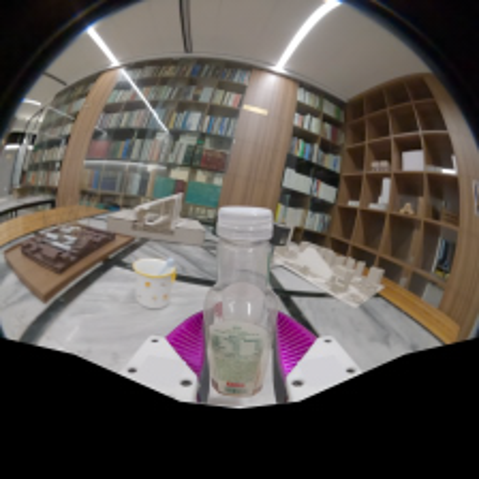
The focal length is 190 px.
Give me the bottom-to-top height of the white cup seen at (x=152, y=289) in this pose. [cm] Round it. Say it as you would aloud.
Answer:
nine centimetres
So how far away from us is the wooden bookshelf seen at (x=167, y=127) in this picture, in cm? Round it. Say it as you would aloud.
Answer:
two hundred five centimetres
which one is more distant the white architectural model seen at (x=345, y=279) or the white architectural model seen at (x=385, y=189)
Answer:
the white architectural model seen at (x=385, y=189)
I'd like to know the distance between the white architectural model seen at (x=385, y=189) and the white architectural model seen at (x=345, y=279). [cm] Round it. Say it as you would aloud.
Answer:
one hundred sixty-four centimetres
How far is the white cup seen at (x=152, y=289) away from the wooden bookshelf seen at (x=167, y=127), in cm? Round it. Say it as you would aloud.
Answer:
two hundred forty-seven centimetres
